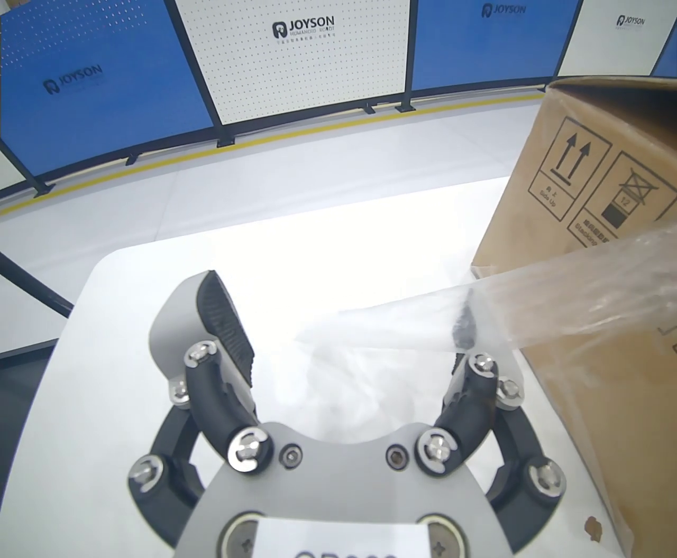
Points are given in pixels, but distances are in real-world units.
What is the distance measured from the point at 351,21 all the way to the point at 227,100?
98.6 centimetres

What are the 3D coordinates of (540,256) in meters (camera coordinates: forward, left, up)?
(0.164, -0.131, 0.015)

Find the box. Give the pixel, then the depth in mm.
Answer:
(582, 174), 124 mm

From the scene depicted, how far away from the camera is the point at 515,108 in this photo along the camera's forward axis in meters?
1.99

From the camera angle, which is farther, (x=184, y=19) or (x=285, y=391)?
(x=184, y=19)

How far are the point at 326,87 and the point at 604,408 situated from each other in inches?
89.75

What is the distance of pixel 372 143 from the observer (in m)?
1.74

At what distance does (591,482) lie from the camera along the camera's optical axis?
0.14 m

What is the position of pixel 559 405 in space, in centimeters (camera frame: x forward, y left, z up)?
(16.8, -15.0, -8.9)

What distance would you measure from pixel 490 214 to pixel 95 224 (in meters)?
1.99

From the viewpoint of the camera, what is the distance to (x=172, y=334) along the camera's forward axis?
0.263 ft

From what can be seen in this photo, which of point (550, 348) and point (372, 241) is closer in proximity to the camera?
point (550, 348)

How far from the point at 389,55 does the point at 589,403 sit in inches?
92.68

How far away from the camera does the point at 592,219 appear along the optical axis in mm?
124

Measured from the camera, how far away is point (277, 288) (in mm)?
267

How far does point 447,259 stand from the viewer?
0.27 m

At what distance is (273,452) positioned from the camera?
0.193 ft

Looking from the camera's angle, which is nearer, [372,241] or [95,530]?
[95,530]
